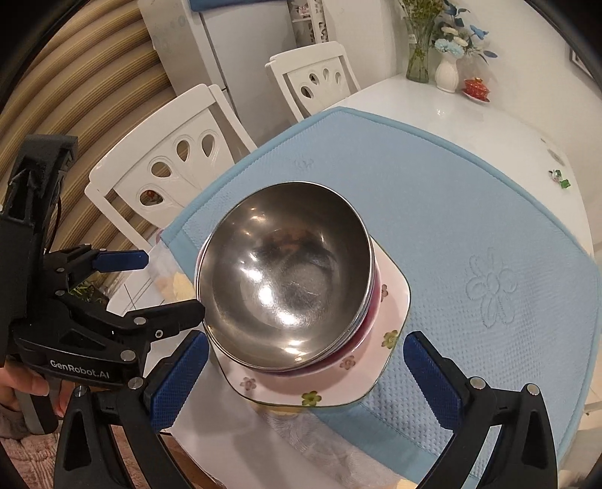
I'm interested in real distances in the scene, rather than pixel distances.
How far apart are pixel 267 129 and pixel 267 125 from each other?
0.063 ft

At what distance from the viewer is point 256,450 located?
16.9 cm

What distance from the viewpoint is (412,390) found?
17.4cm

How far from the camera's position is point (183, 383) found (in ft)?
0.248

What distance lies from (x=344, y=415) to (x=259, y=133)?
1.103 m

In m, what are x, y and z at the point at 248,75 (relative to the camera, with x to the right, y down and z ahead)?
(-0.225, -0.814, 0.745)

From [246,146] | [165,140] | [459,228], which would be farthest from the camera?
[246,146]

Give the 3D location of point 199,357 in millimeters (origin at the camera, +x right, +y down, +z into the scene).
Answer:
(-46, 43, 92)

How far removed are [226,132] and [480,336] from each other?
590mm

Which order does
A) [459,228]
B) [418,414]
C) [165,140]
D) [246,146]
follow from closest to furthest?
[418,414] → [459,228] → [165,140] → [246,146]

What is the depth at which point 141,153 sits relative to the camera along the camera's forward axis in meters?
0.309

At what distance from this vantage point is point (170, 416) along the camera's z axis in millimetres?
60

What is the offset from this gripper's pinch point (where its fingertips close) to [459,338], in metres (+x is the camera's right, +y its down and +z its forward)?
(0.162, 0.041, 0.058)

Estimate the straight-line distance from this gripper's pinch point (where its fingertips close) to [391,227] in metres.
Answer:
0.191

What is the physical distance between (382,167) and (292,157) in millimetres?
147

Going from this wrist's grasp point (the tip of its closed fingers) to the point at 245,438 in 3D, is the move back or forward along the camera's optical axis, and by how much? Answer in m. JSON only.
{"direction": "forward", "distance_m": 0.047}

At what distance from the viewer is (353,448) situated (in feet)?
0.509

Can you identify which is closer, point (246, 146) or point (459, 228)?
point (459, 228)

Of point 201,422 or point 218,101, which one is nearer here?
point 201,422

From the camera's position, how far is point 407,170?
12.23 inches

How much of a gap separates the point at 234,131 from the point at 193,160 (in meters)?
0.125

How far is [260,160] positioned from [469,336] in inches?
15.68

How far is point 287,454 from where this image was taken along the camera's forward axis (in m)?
0.164

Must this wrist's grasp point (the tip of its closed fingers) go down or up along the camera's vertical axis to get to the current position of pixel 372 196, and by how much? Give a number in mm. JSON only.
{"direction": "up", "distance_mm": 125}

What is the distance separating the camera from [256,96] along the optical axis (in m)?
0.839

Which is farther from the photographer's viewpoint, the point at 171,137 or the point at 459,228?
the point at 171,137

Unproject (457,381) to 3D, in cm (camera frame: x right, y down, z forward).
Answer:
(5.6, 4.2, 6.0)
